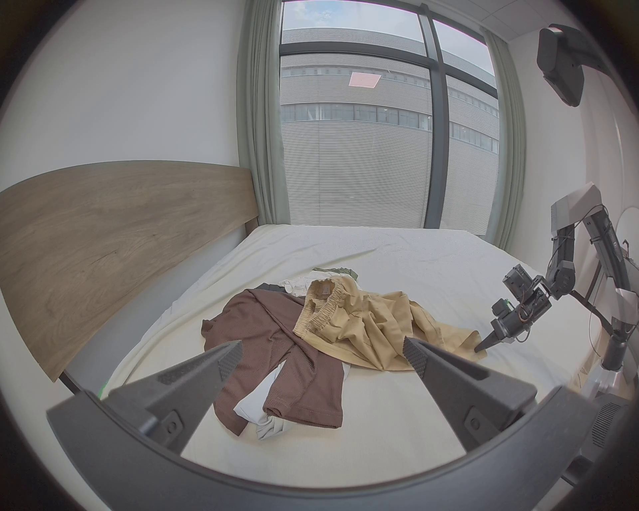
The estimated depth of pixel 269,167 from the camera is 119 cm.
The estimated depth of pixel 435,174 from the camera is 130 cm.
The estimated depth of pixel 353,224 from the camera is 156 cm.
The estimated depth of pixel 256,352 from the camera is 32 cm.
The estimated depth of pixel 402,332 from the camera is 32 cm.
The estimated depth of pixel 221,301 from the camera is 50 cm.
